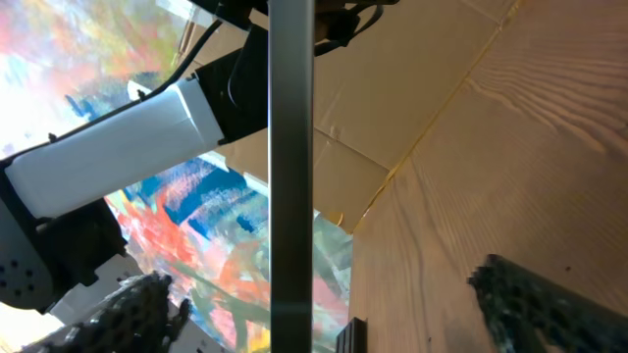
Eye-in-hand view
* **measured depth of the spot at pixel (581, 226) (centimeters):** 25.2
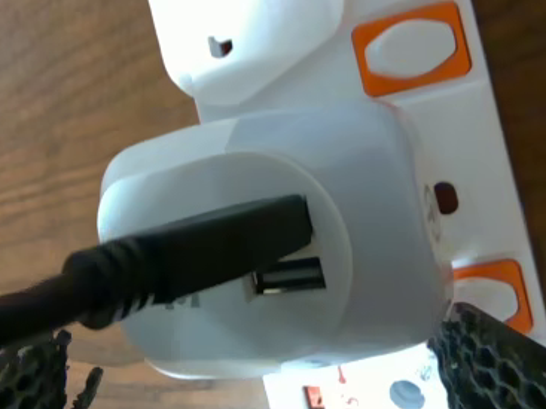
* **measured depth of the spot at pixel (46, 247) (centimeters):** 19.0
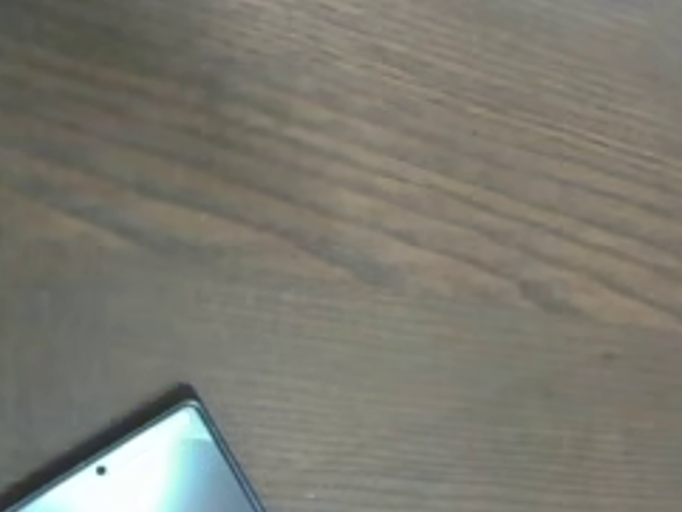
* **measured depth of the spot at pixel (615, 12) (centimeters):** 46.5
